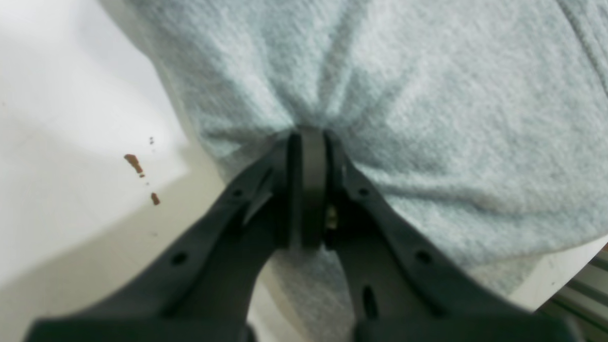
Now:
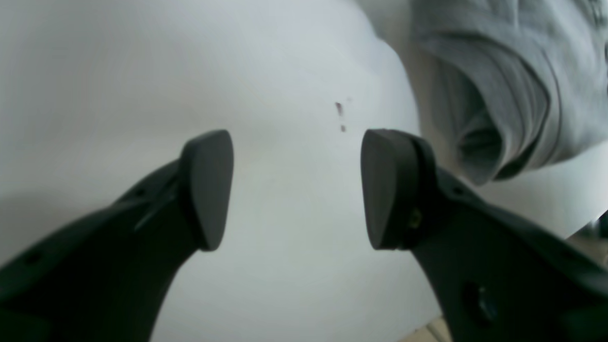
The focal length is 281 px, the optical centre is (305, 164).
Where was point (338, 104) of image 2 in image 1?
[125, 164]
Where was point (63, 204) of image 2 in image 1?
out of view
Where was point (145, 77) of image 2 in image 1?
out of view
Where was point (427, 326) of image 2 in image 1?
out of view
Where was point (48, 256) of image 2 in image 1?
on the gripper
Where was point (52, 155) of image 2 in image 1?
out of view
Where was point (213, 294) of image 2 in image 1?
out of view
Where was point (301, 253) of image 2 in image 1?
out of view
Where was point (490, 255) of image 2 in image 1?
on the gripper
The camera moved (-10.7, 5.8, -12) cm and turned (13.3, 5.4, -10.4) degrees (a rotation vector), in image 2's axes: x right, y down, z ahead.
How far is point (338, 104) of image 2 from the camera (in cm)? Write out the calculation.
In image 1: (125, 164)
Lens distortion: small
With the camera's turn undone = (125, 164) rotated by (-13.3, -5.4, 10.4) degrees = (79, 194)
Disparity in x = 79 - 338 = -259 px
Pixels from centre = 79 - 305 = -226 px
Depth = (focal length * move right - pixels from centre * move ahead) / disparity = (281 * (-10.7) - (-226) * (-12)) / (-259) = (-3006.7 - 2712) / (-259) = -5718.7 / (-259) = 22.1 cm
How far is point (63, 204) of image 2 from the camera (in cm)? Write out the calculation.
In image 1: out of view, so can't triangulate
Depth ~ 16.9 cm
